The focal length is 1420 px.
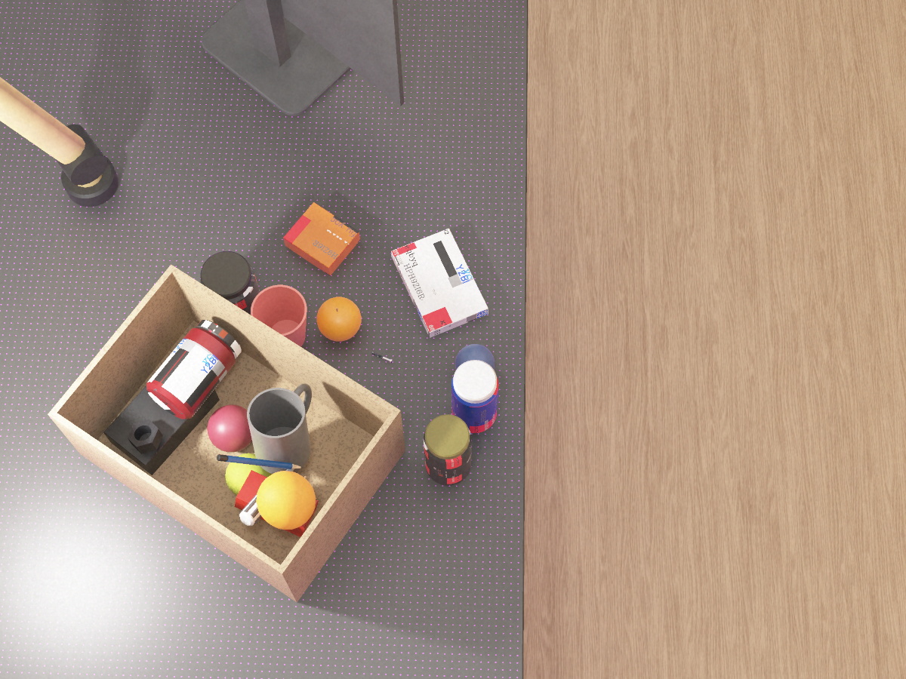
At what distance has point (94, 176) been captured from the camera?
2.098m

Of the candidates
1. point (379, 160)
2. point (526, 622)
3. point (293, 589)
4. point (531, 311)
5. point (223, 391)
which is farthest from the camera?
point (531, 311)

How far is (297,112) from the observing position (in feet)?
7.249

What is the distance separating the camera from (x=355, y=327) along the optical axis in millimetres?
2035

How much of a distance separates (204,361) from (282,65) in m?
0.561

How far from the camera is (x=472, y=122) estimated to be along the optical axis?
2210 mm

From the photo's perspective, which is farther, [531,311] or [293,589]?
[531,311]

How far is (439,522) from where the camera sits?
1967 millimetres

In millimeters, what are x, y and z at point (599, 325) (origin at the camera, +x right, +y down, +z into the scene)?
(292, -28, 2817)

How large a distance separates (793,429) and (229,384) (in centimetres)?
120.0

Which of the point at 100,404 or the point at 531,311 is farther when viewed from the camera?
the point at 531,311

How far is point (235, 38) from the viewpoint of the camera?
2261 millimetres

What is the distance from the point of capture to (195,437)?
6.606 ft

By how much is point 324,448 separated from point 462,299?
11.67 inches

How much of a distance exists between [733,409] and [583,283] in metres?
0.389

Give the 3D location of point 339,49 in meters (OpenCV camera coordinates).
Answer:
(-0.168, -0.428, 2.093)

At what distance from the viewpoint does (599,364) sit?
2785 mm
